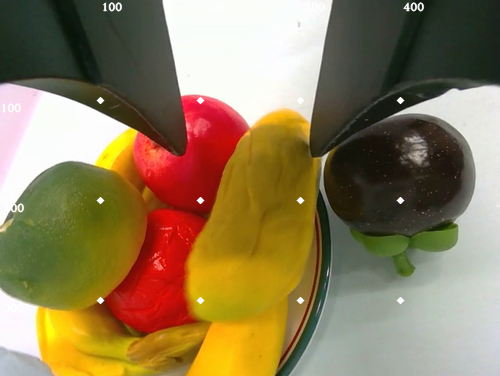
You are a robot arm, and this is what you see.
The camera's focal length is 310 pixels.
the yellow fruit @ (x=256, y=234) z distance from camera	125 millimeters.
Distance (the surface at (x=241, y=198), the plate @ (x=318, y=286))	68 millimeters.
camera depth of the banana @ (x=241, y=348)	130 millimeters.
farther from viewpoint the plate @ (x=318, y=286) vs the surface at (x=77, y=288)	The plate @ (x=318, y=286).
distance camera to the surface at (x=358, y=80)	86 millimeters.
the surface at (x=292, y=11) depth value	307 millimeters.
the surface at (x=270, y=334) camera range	136 millimeters.
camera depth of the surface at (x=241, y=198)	130 millimeters.
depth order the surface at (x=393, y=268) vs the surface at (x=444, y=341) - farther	The surface at (x=393, y=268).
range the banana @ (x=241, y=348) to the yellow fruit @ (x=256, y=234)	51 millimeters.
